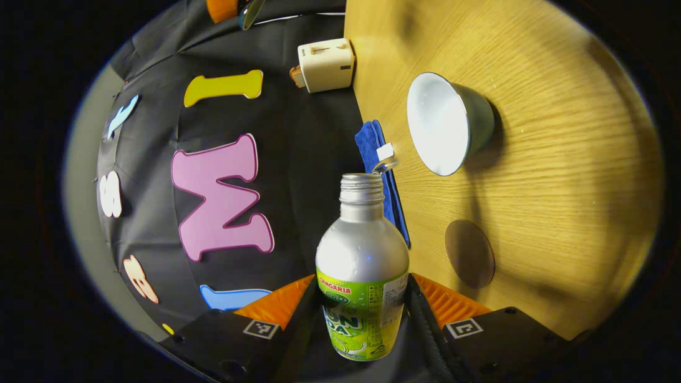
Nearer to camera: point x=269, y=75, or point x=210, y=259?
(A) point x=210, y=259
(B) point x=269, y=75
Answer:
A
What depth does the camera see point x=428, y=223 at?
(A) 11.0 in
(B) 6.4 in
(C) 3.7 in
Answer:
A
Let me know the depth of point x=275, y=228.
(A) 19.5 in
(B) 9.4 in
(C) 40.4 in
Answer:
A
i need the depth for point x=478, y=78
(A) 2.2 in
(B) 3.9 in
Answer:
B
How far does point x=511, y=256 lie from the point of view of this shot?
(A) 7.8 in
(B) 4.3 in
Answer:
B
